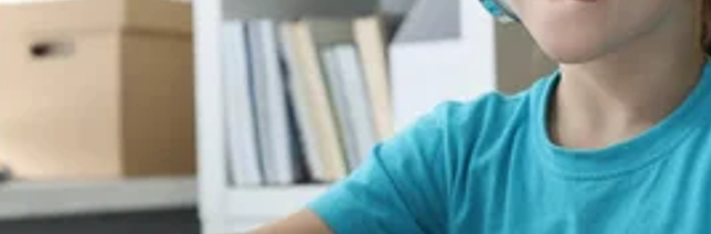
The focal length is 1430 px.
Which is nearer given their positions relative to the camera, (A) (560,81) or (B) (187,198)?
(A) (560,81)

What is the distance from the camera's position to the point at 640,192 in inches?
40.0

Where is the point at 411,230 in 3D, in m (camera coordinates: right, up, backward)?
(0.04, -0.09, -1.13)

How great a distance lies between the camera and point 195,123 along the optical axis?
2228 mm

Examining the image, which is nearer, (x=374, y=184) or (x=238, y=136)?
(x=374, y=184)

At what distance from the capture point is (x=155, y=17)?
212cm

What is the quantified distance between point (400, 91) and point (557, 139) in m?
0.78

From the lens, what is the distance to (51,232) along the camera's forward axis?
2.11 metres

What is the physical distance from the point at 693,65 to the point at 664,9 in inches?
3.4

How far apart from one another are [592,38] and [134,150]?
125 centimetres

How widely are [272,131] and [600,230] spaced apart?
3.44 ft

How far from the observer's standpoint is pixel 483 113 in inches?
45.3

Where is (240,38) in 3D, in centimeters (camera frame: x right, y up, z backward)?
(-16, 11, -204)

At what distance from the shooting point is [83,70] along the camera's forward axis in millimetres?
2063

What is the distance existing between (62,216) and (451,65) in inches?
25.5

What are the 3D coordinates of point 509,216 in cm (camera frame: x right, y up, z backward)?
(12, -8, -108)

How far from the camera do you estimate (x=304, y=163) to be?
80.0 inches

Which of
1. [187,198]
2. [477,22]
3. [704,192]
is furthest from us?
[187,198]

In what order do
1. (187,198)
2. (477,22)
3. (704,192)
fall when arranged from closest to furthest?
(704,192) < (477,22) < (187,198)

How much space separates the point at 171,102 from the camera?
2175 mm

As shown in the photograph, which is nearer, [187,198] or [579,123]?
[579,123]

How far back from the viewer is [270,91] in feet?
6.69

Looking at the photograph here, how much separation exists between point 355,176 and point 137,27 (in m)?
1.02
